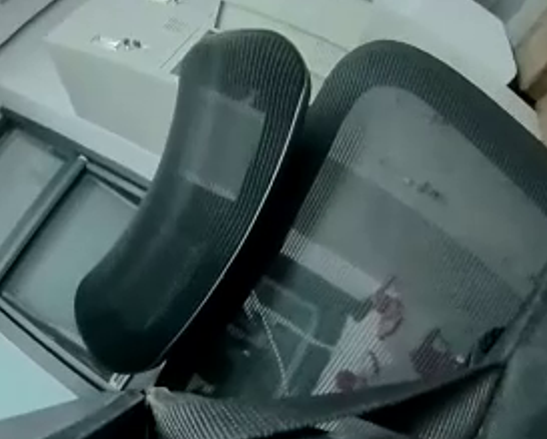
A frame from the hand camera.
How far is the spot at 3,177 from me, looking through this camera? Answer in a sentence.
Along the camera's viewing axis, the spot at 3,177 is 1.239 m out.
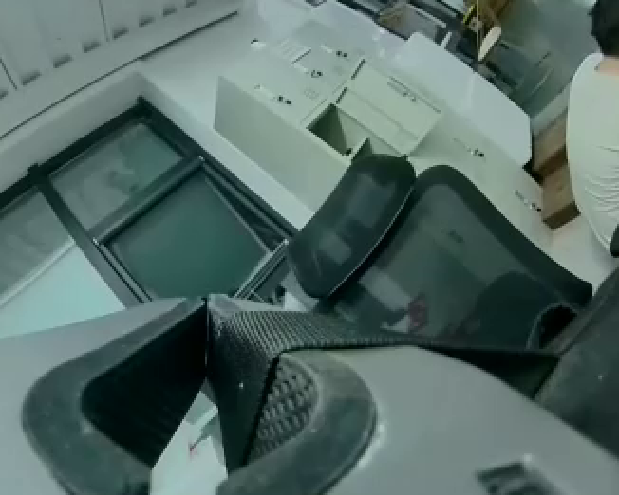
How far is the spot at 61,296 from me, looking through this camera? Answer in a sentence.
Along the camera's viewing axis, the spot at 61,296 is 1.235 m out.
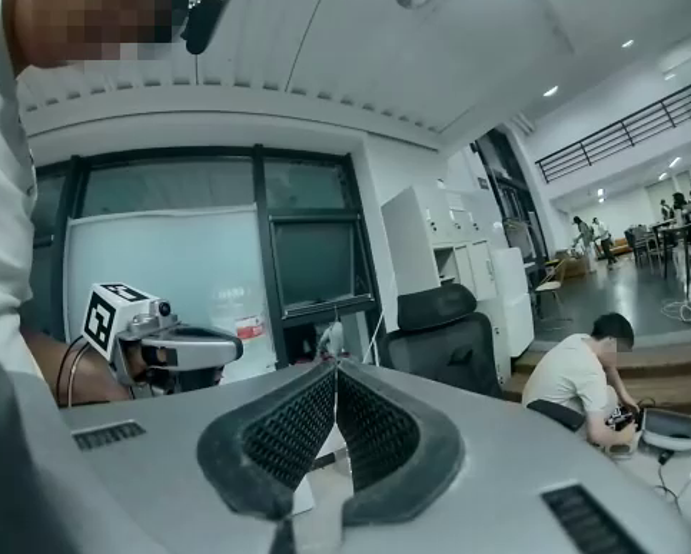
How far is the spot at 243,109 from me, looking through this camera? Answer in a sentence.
Along the camera's viewing axis, the spot at 243,109 is 1.305 m out.
